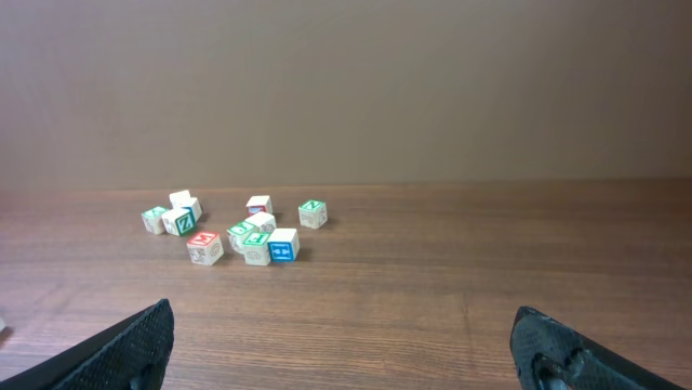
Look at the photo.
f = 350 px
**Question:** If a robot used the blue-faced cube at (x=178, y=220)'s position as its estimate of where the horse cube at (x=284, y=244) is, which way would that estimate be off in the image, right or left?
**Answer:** left

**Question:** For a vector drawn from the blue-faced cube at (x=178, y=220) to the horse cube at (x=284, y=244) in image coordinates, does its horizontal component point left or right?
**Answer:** right

